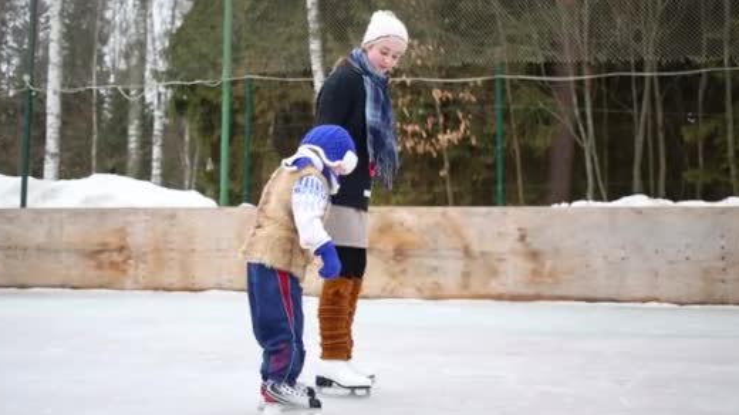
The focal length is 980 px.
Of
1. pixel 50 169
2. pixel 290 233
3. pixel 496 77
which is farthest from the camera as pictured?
pixel 50 169

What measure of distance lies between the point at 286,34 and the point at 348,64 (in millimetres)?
5455

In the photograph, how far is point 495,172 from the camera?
9247 mm

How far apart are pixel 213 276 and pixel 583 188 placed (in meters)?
4.39

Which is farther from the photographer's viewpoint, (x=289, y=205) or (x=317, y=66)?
(x=317, y=66)

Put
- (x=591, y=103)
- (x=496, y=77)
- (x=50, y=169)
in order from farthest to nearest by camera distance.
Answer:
(x=50, y=169), (x=591, y=103), (x=496, y=77)

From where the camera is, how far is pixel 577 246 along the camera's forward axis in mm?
8043

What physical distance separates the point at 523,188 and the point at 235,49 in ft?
11.7

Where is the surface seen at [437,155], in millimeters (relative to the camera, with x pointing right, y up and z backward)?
(782, 601, -11322)

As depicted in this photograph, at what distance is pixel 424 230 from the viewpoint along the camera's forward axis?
8370mm

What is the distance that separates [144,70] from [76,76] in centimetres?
96

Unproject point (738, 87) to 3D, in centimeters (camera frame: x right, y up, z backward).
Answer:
(387, 126, -1024)

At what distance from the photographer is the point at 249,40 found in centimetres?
919

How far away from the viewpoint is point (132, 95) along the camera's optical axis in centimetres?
1121

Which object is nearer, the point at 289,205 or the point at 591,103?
the point at 289,205

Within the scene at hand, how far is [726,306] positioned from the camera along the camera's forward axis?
7.75 meters

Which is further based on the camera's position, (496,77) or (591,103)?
(591,103)

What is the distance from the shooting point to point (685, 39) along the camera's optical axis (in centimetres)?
837

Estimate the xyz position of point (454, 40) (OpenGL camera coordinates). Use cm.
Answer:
(76, 149, -872)

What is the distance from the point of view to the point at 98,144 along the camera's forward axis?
60.5ft

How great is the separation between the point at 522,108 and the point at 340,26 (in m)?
1.95

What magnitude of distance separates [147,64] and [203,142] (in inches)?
96.7

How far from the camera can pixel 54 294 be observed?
346 inches
